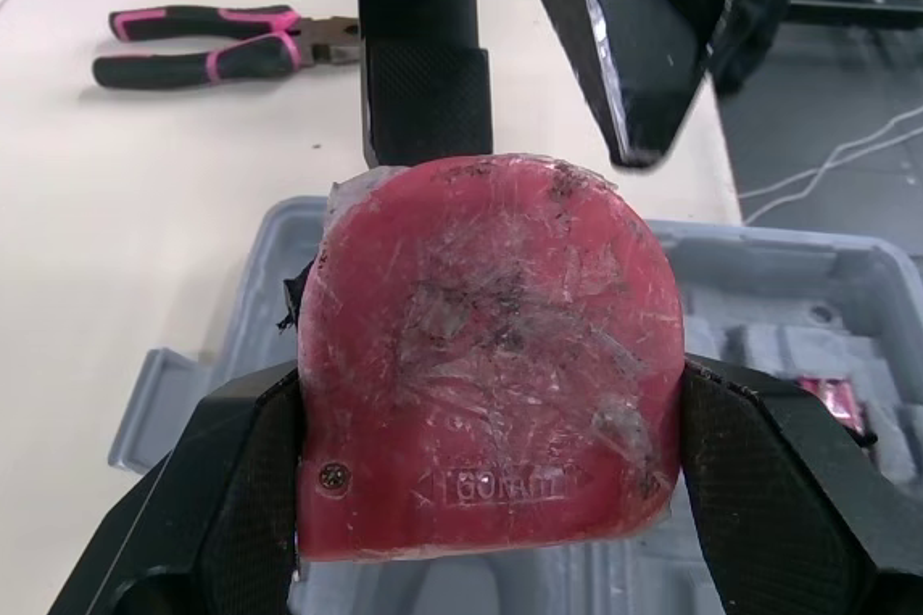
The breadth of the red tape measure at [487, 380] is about 5.8 centimeters.
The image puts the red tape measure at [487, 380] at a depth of 9.2 centimeters.
